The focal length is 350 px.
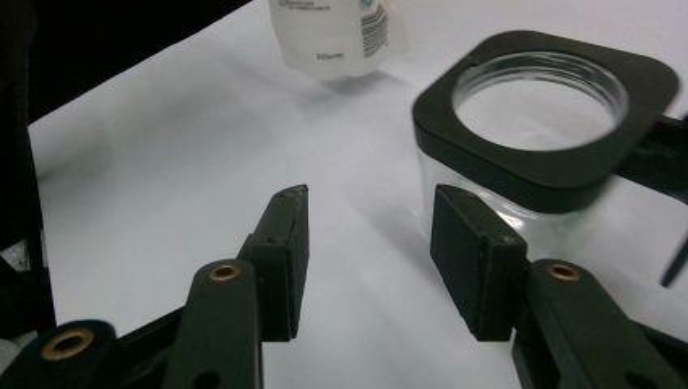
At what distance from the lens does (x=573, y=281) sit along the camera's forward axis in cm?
6.6

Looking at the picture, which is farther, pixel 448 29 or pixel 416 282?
pixel 448 29

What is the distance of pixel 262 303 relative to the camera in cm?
7.1

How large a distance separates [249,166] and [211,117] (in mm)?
84

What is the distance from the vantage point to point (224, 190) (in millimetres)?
255

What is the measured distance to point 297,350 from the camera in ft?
0.572

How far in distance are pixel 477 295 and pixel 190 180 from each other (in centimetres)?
24.6

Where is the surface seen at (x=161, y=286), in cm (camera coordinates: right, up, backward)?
(-11.3, -5.7, -21.8)

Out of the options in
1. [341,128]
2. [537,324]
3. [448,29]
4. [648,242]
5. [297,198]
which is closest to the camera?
[537,324]

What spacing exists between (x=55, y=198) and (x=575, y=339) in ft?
1.229

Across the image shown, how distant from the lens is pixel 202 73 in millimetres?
369

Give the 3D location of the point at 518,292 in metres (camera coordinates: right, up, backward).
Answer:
(0.035, -0.020, -0.070)

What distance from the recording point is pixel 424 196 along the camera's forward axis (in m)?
0.207

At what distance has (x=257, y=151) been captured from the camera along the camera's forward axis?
0.895 ft

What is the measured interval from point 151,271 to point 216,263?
187 mm

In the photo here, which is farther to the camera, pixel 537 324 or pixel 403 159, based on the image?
pixel 403 159

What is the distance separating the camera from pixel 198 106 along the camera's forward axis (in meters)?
0.332

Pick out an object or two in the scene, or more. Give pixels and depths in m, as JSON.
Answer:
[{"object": "jar", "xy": [542, 154], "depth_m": 0.113}]
